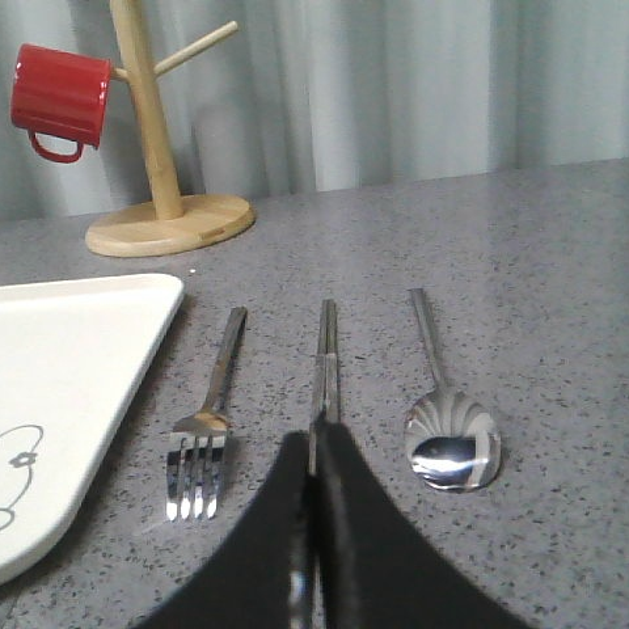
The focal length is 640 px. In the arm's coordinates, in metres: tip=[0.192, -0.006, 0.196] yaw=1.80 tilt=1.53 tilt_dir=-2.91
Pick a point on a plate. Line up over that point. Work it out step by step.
Plate: at (16, 379)
Going straight down, the gripper lands: below the picture
Gap right in the picture ≈ -0.173 m
Gap up in the picture ≈ 0.213 m
Picture right, in the arm's axes = (cos(yaw), sin(yaw)) = (cos(1.80), sin(1.80)) = (-0.227, 0.974)
Picture up, in the arm's axes = (-sin(yaw), cos(yaw)) = (-0.974, -0.227)
Move = gap right × picture right + gap up × picture up = -0.173 × (-0.227, 0.974) + 0.213 × (-0.974, -0.227) = (-0.168, -0.217) m
Goal = tip + move = (0.192, -0.006) + (-0.168, -0.217) = (0.024, -0.223) m
Distance to move = √((-0.168)² + (-0.217)²) = 0.274 m
Already lined up (within 0.02 m)? 0.274 ≥ 0.02, so no
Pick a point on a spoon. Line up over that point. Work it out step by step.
Spoon: at (454, 442)
Going straight down, the gripper lands: below the picture
Gap right in the picture ≈ 0.044 m
Gap up in the picture ≈ 0.115 m
Picture right, in the arm's axes = (cos(yaw), sin(yaw)) = (cos(1.80), sin(1.80)) = (-0.227, 0.974)
Picture up, in the arm's axes = (-sin(yaw), cos(yaw)) = (-0.974, -0.227)
Move = gap right × picture right + gap up × picture up = 0.044 × (-0.227, 0.974) + 0.115 × (-0.974, -0.227) = (-0.122, 0.017) m
Goal = tip + move = (0.192, -0.006) + (-0.122, 0.017) = (0.070, 0.011) m
Distance to move = √((-0.122)² + 0.017²) = 0.123 m
Already lined up (within 0.02 m)? 0.123 ≥ 0.02, so no
